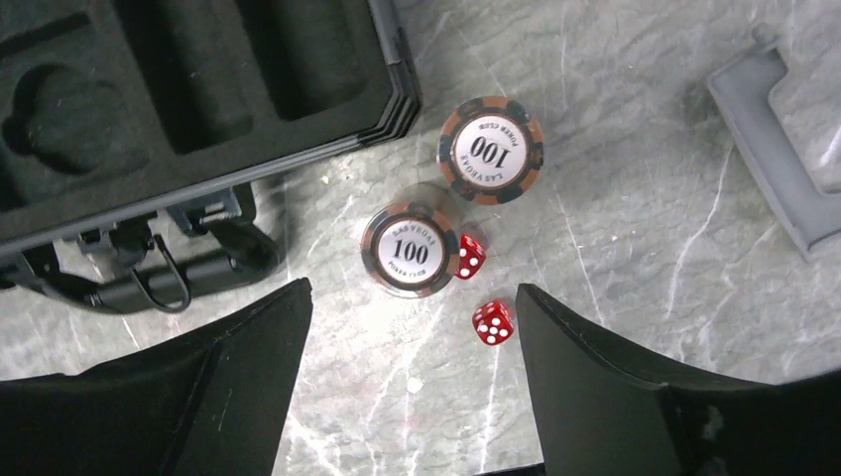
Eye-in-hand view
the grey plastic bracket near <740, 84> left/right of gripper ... right
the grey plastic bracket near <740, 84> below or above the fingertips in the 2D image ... above
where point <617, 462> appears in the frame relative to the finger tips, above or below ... below
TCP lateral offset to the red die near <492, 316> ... 4.0 cm to the right
